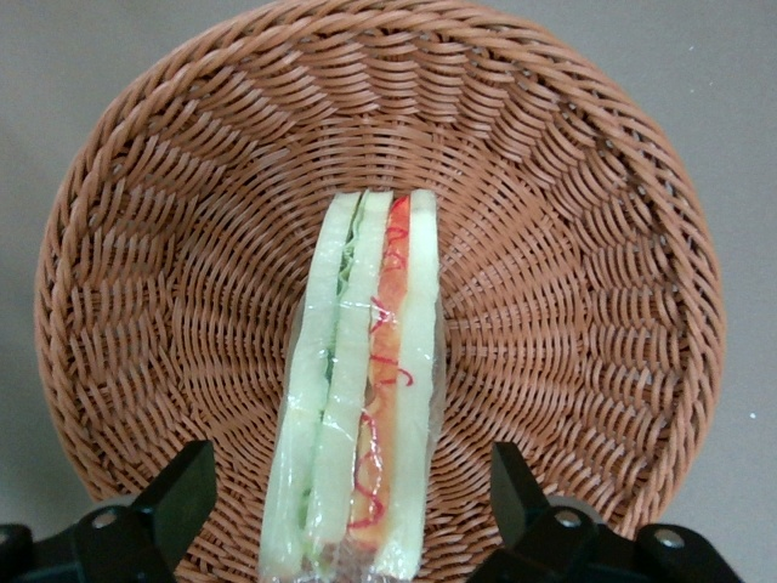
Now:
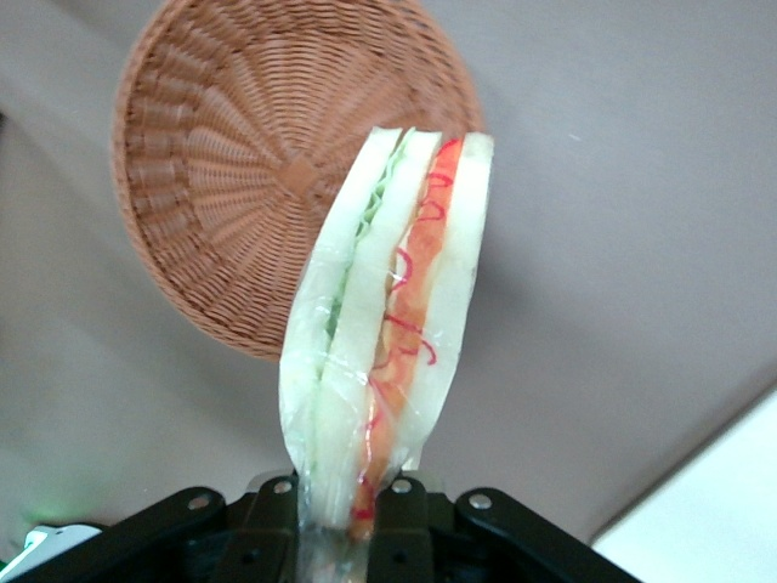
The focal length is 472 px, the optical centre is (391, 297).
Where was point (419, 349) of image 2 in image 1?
moved
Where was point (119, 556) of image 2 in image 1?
on the gripper
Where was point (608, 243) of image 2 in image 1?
[737, 549]
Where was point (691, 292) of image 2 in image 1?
out of view
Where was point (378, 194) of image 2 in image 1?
moved
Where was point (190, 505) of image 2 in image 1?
on the gripper
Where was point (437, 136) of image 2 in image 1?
moved
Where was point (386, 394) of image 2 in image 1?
moved
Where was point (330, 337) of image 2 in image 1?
moved
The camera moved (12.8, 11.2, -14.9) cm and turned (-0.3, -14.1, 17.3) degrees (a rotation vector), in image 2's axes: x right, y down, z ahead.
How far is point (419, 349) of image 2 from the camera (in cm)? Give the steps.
Match in image 1: it moved, so can't triangulate
Estimated depth ≈ 12.7 cm
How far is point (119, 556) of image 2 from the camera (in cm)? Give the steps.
Match in image 1: it moves with the camera, so can't triangulate
Estimated depth ≈ 9.1 cm
